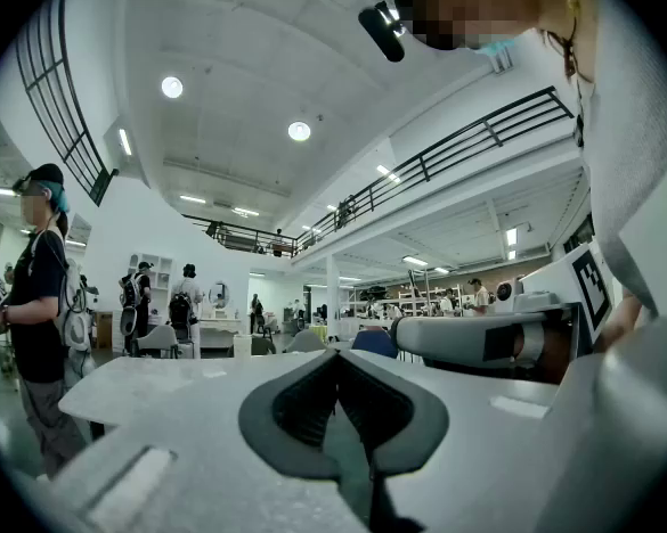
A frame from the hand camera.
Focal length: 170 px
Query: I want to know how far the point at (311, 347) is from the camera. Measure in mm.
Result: 1778 mm
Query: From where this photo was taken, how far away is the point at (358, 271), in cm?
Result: 585 cm
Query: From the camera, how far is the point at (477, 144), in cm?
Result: 189 cm
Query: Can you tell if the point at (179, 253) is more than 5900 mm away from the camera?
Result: no
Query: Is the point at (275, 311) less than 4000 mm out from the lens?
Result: no
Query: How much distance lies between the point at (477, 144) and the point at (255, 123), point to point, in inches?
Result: 208 in
